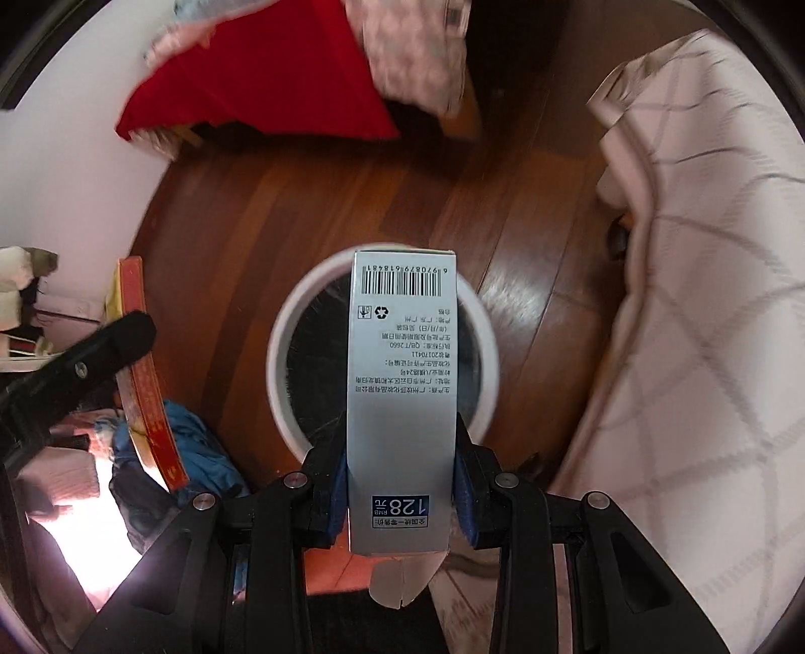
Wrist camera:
- width of the white toothpaste box at pixel (403,316): 3 cm.
